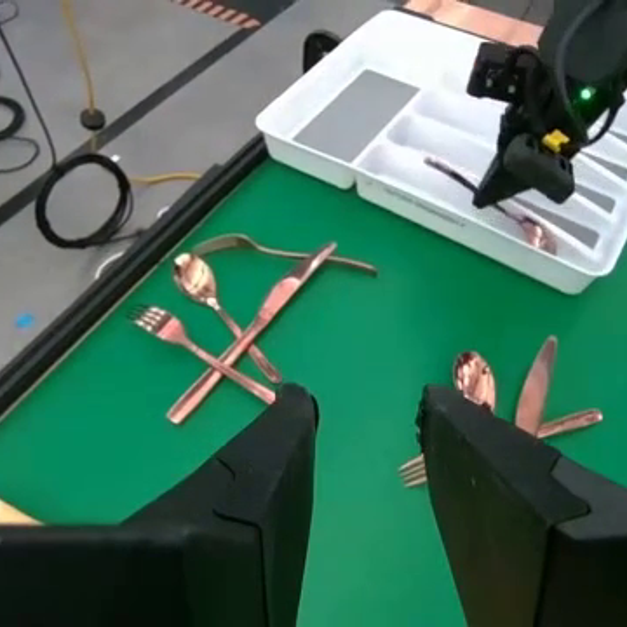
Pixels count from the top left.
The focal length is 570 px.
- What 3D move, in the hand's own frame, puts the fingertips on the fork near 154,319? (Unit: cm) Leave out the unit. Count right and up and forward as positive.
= (-15.3, -11.5, 37.1)
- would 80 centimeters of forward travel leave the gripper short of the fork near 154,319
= nope
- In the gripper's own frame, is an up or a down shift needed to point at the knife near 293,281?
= down
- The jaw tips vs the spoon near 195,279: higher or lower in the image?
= lower
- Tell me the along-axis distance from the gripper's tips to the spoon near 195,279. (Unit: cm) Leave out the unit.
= 41.1
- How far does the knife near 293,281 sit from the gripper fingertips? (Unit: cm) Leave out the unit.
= 42.9
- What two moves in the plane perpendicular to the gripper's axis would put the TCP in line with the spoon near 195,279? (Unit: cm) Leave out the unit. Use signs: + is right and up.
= (-12.2, -8.9)
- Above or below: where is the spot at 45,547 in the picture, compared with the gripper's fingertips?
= below
